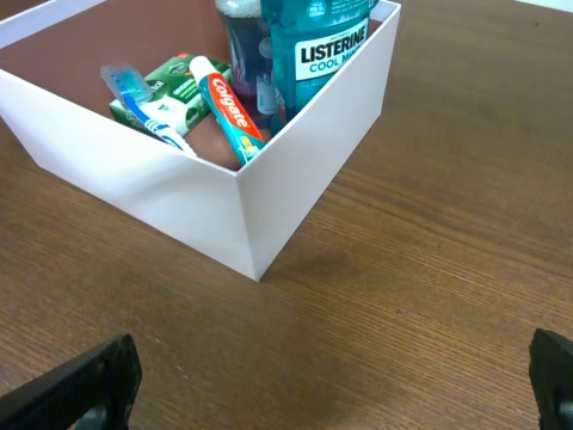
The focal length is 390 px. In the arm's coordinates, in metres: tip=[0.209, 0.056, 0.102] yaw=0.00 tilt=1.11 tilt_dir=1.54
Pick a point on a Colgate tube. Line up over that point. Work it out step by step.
Colgate tube: at (230, 110)
Where the gripper would land: below the image
Offset right in the image ≈ -0.064 m
Offset up in the image ≈ 0.198 m
Image right, in the arm's axes = (cos(yaw), sin(yaw)) = (cos(0.00), sin(0.00)) = (1.000, 0.000)
Image up, in the arm's axes = (-sin(yaw), cos(yaw)) = (0.000, 1.000)
Move = offset right × image right + offset up × image up = -0.064 × (1.000, 0.000) + 0.198 × (0.000, 1.000) = (-0.064, 0.198) m
New position = tip + move = (0.209, 0.056) + (-0.064, 0.198) = (0.145, 0.254) m
Distance to move = √((-0.064)² + 0.198²) = 0.208 m
Lined up already (within 0.02 m)? 0.208 ≥ 0.02, so no
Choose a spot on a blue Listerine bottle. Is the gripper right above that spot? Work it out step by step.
Blue Listerine bottle: at (322, 43)
Where the gripper would land: below the image
Offset right in the image ≈ -0.002 m
Offset up in the image ≈ 0.177 m
Image right, in the arm's axes = (cos(yaw), sin(yaw)) = (cos(0.00), sin(0.00)) = (1.000, 0.000)
Image up, in the arm's axes = (-sin(yaw), cos(yaw)) = (0.000, 1.000)
Move = offset right × image right + offset up × image up = -0.002 × (1.000, 0.000) + 0.177 × (0.000, 1.000) = (-0.002, 0.177) m
New position = tip + move = (0.209, 0.056) + (-0.002, 0.177) = (0.207, 0.233) m
Distance to move = √((-0.002)² + 0.177²) = 0.177 m
Lined up (within 0.02 m)? 0.177 ≥ 0.02, so no
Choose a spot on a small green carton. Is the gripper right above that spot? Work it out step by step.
Small green carton: at (179, 88)
Where the gripper would land: below the image
Offset right in the image ≈ -0.110 m
Offset up in the image ≈ 0.230 m
Image right, in the arm's axes = (cos(yaw), sin(yaw)) = (cos(0.00), sin(0.00)) = (1.000, 0.000)
Image up, in the arm's axes = (-sin(yaw), cos(yaw)) = (0.000, 1.000)
Move = offset right × image right + offset up × image up = -0.110 × (1.000, 0.000) + 0.230 × (0.000, 1.000) = (-0.110, 0.230) m
New position = tip + move = (0.209, 0.056) + (-0.110, 0.230) = (0.099, 0.286) m
Distance to move = √((-0.110)² + 0.230²) = 0.255 m
Lined up (within 0.02 m)? 0.255 ≥ 0.02, so no
